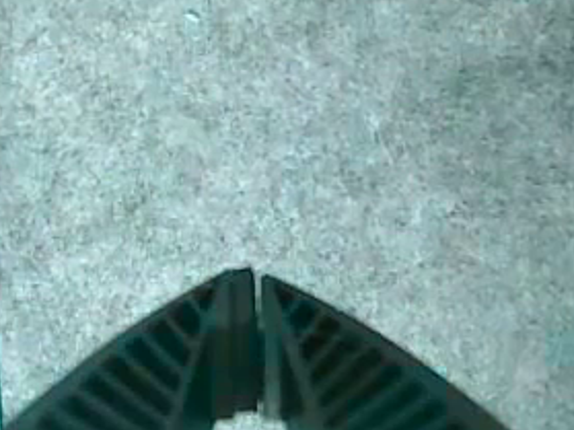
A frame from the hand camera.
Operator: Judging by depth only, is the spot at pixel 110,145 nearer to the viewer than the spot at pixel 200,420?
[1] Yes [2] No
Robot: [2]
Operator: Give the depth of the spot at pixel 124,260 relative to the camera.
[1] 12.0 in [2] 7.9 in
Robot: [2]
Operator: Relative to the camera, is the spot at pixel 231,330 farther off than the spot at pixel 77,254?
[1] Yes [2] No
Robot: [2]
